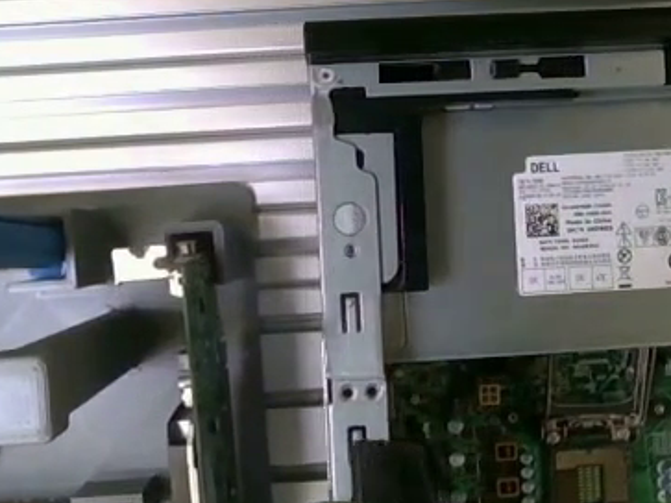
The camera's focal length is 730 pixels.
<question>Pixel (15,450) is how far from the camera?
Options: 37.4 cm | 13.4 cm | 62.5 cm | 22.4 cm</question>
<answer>37.4 cm</answer>
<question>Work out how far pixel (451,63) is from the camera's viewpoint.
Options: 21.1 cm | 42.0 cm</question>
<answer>21.1 cm</answer>
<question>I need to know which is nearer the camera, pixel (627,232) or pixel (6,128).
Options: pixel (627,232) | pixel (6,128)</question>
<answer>pixel (627,232)</answer>
